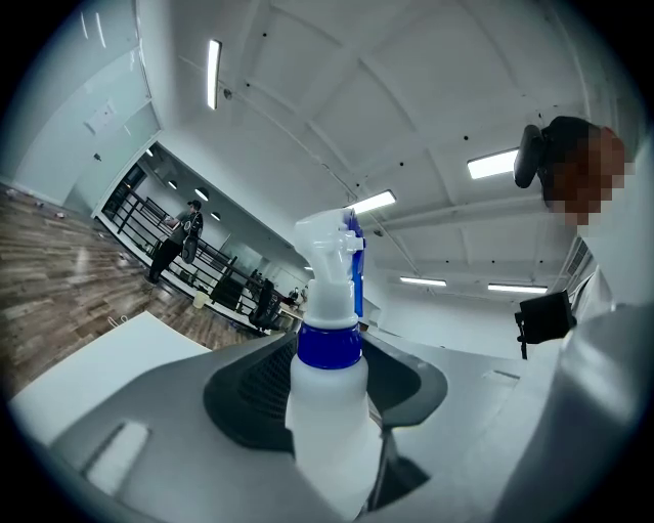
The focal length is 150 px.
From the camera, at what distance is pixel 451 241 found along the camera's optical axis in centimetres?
261.6

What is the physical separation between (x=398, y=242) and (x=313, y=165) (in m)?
2.65

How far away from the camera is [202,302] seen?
2.32 meters

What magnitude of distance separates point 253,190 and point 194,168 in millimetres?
1447

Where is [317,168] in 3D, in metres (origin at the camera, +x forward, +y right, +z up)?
(3.003, -0.197, 1.991)

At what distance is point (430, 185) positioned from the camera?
2.10 m

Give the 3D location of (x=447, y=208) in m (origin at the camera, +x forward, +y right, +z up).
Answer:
(2.070, 1.967, 0.865)

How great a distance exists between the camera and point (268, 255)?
6409mm

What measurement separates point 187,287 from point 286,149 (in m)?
3.74

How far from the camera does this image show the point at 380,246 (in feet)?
13.44

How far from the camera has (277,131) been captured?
2.53m

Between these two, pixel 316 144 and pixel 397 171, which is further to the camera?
pixel 316 144

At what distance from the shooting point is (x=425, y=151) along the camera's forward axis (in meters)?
1.73

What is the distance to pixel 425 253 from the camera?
3365 mm

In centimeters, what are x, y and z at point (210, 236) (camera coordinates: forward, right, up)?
(579.5, -509.9, 106.8)

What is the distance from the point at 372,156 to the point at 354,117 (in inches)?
27.32

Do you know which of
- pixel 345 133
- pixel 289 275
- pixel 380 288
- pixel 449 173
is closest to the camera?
pixel 449 173

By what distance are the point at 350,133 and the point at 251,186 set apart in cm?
236.2

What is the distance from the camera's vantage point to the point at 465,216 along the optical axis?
1.99 m

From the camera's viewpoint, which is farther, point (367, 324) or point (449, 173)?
point (367, 324)

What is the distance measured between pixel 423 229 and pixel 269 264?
5784 millimetres

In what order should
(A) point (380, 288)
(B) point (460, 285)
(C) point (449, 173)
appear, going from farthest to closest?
1. (A) point (380, 288)
2. (B) point (460, 285)
3. (C) point (449, 173)
